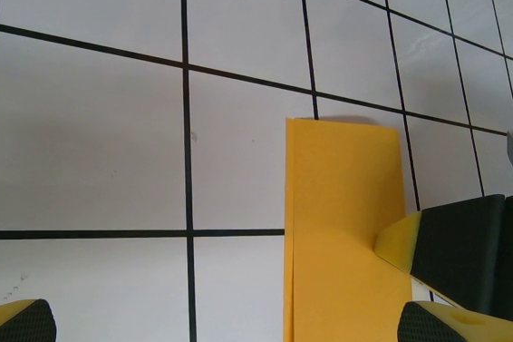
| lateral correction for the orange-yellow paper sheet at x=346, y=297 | right |
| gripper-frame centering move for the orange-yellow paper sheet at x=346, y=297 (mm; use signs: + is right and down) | [81, 99] |
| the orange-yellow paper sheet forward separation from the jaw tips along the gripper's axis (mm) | 112 |
